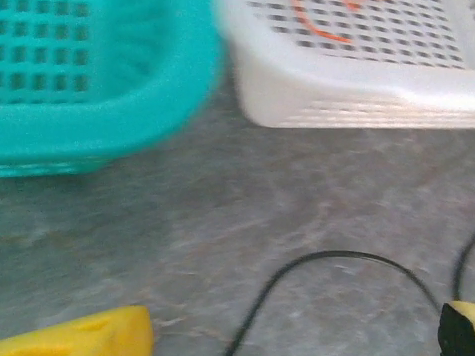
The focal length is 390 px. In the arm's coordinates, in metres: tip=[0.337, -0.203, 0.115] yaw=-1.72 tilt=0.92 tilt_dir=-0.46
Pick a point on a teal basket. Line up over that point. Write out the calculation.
Teal basket: at (97, 42)
Going straight down, the gripper lands at: (213, 334)
Error right in the image ≈ -0.074 m
Error up in the image ≈ 0.143 m
Image right, in the arm's axes = (cos(yaw), sin(yaw)) = (cos(-1.72), sin(-1.72)) = (-0.149, -0.989)
Image up, in the arm's axes = (-sin(yaw), cos(yaw)) = (0.989, -0.149)
Move = error right · image right + error up · image up = -0.074 · (-0.149, -0.989) + 0.143 · (0.989, -0.149) = (0.152, 0.052) m
Target = tip + move = (0.337, -0.203) + (0.152, 0.052) = (0.489, -0.151) m
Length of the move = √(0.152² + 0.052²) = 0.161 m
Already lined up (within 0.02 m)? 0.161 ≥ 0.02, so no
